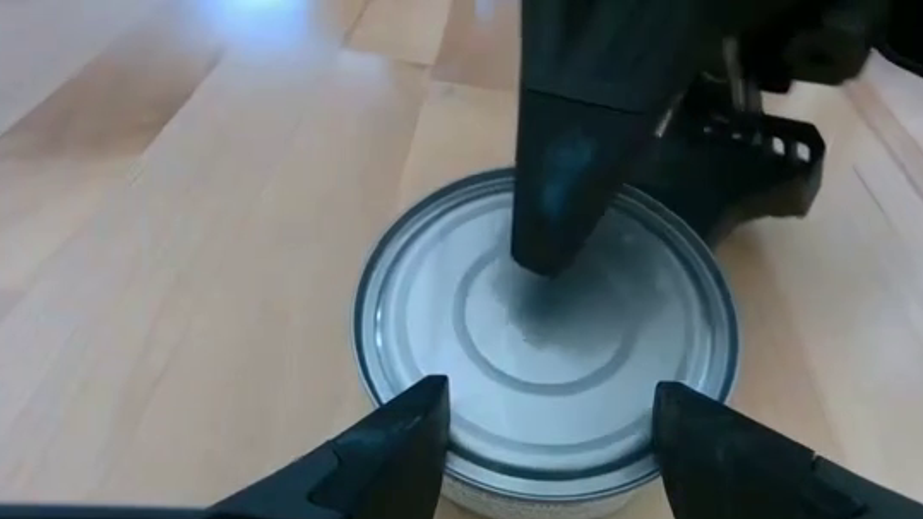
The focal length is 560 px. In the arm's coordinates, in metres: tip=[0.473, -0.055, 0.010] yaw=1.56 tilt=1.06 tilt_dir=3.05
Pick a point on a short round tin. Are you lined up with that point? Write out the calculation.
Short round tin: at (545, 346)
Spot straight below the gripper: (550, 407)
Gap right in the picture ≈ -0.002 m
Gap up in the picture ≈ 0.011 m
Picture right, in the arm's axes = (cos(yaw), sin(yaw)) = (cos(1.56), sin(1.56)) = (0.011, 1.000)
Picture up, in the arm's axes = (-sin(yaw), cos(yaw)) = (-1.000, 0.011)
Move = gap right × picture right + gap up × picture up = -0.002 × (0.011, 1.000) + 0.011 × (-1.000, 0.011) = (-0.011, -0.002) m
New position = tip + move = (0.473, -0.055) + (-0.011, -0.002) = (0.462, -0.057) m
Distance to move = √((-0.011)² + (-0.002)²) = 0.011 m
Lined up (within 0.02 m)? 0.011 < 0.02, so yes
